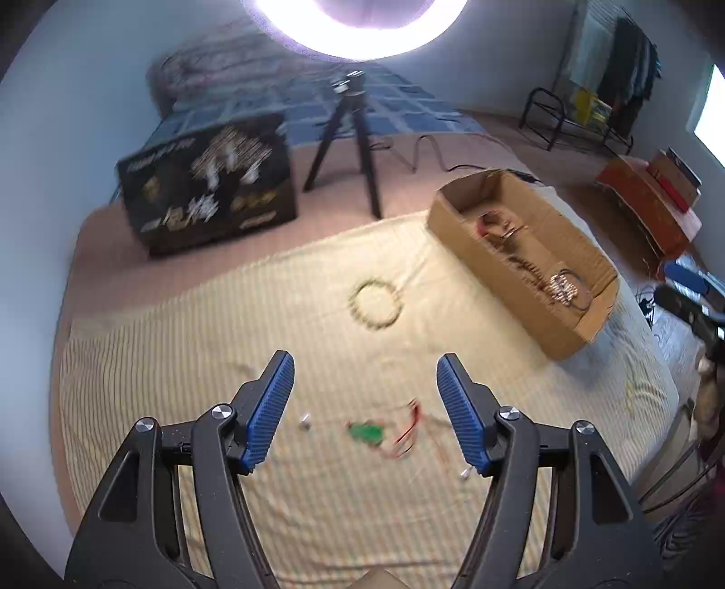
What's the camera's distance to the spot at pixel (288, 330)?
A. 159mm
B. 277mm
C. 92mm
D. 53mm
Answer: B
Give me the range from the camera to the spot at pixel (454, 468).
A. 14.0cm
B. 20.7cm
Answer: B
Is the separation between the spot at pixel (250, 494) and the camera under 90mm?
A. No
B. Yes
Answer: A
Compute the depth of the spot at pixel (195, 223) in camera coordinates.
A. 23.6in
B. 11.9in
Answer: B
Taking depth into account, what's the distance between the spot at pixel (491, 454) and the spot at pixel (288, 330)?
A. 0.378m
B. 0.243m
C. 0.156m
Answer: B
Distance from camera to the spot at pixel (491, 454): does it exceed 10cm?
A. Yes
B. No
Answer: B
